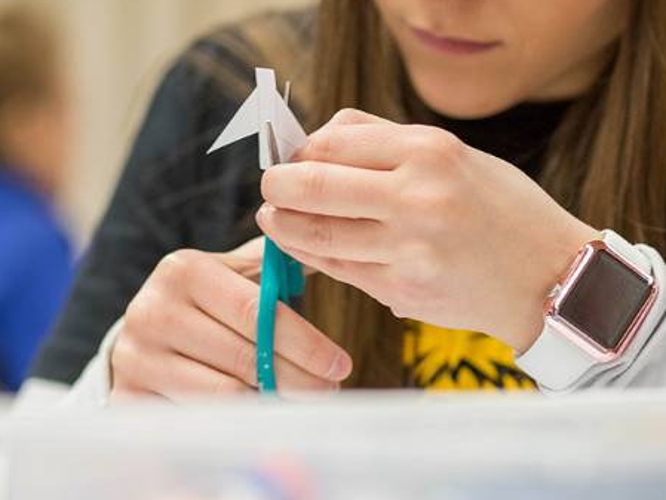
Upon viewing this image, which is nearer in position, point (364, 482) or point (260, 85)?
point (364, 482)

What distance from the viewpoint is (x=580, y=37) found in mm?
1169

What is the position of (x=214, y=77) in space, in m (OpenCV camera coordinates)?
(-0.10, -0.15, 1.35)

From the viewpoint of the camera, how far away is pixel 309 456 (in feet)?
1.67

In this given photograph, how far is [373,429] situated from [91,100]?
4.52 metres

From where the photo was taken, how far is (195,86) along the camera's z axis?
4.44ft

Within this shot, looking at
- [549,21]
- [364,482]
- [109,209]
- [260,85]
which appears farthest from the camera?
[109,209]

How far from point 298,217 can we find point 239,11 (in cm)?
415

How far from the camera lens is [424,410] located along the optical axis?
554 mm

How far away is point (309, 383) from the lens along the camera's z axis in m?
0.95

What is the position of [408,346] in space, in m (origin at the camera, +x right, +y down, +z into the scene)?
(0.06, 0.08, 1.21)

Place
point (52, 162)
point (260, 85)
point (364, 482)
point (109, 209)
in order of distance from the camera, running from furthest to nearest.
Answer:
point (52, 162) > point (109, 209) > point (260, 85) > point (364, 482)

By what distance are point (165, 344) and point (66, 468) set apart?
41cm

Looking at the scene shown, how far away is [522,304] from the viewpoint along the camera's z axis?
865 mm

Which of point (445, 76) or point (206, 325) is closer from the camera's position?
point (206, 325)

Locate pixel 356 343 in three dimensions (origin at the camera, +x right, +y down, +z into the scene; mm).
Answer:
(18, 71, 1172)

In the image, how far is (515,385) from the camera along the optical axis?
1153 mm

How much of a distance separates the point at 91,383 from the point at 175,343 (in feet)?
0.37

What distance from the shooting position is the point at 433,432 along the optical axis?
21.1 inches

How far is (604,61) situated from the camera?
1227 millimetres

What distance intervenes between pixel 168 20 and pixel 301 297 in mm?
3875

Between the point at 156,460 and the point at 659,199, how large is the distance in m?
0.71

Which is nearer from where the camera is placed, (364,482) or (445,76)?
(364,482)
